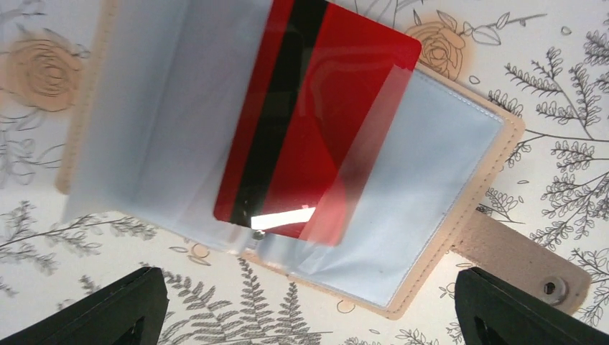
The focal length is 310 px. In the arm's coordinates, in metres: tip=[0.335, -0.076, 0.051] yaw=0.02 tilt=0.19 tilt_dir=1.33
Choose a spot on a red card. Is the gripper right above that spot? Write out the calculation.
Red card: at (330, 54)
Where the gripper would land: (307, 234)
Error right in the image ~ 0.009 m
Error up in the image ~ 0.069 m
Image right, in the arm's axes = (cos(yaw), sin(yaw)) = (cos(0.02), sin(0.02)) = (1.000, 0.020)
Image up, in the arm's axes = (-sin(yaw), cos(yaw)) = (-0.020, 1.000)
Move = error right * image right + error up * image up = 0.009 * (1.000, 0.020) + 0.069 * (-0.020, 1.000) = (0.008, 0.069) m
New position = tip + move = (0.335, -0.076) + (0.008, 0.069) = (0.343, -0.007) m
Distance to move = sqrt(0.008**2 + 0.069**2) = 0.069 m
Lined up (within 0.02 m)? 0.069 >= 0.02, so no
